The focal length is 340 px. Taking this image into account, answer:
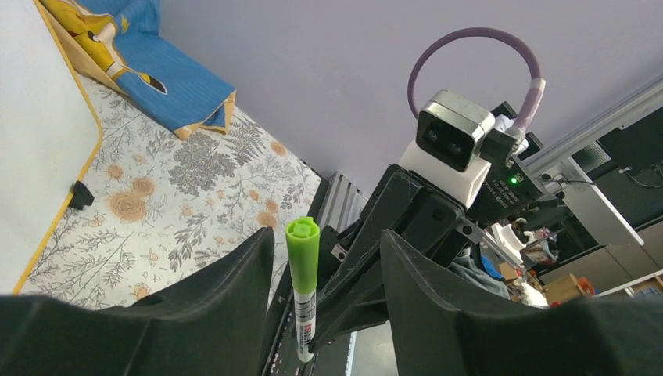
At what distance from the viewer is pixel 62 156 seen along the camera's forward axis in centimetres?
35.4

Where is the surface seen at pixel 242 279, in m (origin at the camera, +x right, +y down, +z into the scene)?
(-0.025, 0.024, 0.092)

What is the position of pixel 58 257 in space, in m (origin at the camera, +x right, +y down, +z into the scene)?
(-0.287, 0.068, 0.347)

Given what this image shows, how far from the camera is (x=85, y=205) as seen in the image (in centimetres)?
38.3

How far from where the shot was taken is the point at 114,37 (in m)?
0.574

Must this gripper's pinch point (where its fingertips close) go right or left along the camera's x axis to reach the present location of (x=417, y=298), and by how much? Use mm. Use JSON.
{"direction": "right", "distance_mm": 23}

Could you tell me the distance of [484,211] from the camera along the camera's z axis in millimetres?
281

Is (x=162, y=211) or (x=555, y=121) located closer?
(x=162, y=211)

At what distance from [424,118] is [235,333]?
175mm

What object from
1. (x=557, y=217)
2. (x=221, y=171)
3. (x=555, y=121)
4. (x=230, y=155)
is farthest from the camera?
(x=557, y=217)

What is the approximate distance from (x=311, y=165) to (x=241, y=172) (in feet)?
0.897

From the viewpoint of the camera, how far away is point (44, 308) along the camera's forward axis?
0.108 feet

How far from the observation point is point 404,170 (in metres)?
0.234

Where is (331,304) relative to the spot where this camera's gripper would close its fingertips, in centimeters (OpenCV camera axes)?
(0.1, 4.9, 5.2)

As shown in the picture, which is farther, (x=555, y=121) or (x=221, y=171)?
(x=555, y=121)

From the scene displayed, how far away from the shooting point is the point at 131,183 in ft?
1.485

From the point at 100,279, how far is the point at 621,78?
91.2 cm

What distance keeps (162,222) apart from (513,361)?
1.568 ft

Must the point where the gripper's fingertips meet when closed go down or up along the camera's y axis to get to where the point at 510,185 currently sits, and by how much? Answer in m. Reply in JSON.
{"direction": "up", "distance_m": 0.024}

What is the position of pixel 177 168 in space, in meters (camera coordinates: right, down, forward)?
(-0.244, -0.037, 0.522)

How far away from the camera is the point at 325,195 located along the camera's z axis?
30.32 inches

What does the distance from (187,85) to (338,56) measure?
30.8cm

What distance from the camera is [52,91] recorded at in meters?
0.340

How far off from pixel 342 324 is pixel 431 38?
2.053ft

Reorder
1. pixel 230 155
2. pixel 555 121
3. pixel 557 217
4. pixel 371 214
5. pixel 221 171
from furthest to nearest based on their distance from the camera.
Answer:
pixel 557 217
pixel 555 121
pixel 230 155
pixel 221 171
pixel 371 214

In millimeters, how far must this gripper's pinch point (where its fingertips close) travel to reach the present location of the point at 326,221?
555

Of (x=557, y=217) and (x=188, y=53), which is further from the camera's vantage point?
(x=557, y=217)
